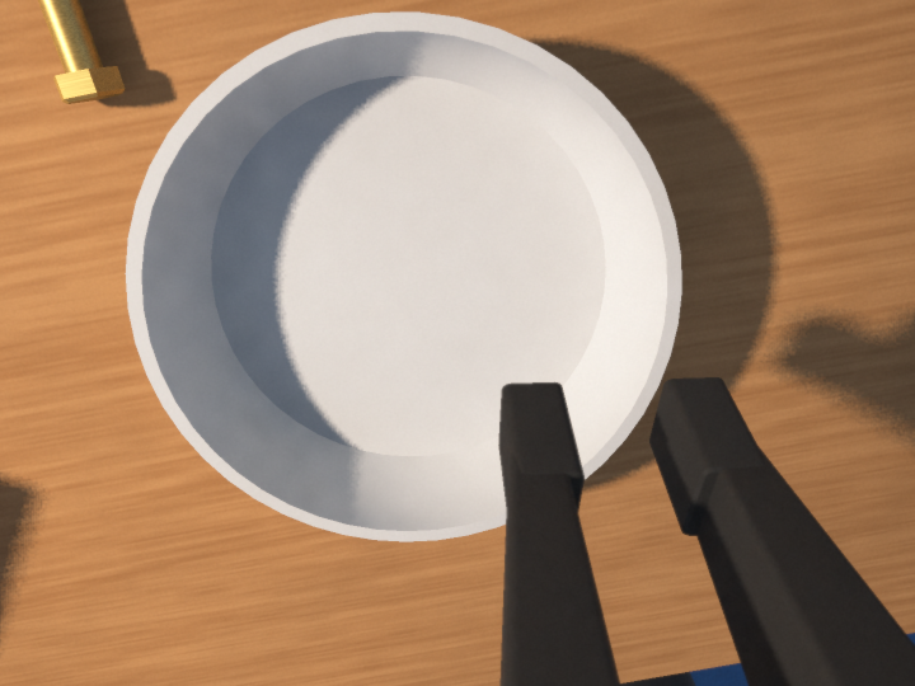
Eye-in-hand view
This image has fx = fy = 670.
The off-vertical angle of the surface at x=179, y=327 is 19 deg.
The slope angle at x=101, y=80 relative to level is 60 deg.
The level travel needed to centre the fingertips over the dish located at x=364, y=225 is 3.3 cm.
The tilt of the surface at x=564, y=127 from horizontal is 63 deg.
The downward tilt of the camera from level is 68 deg.
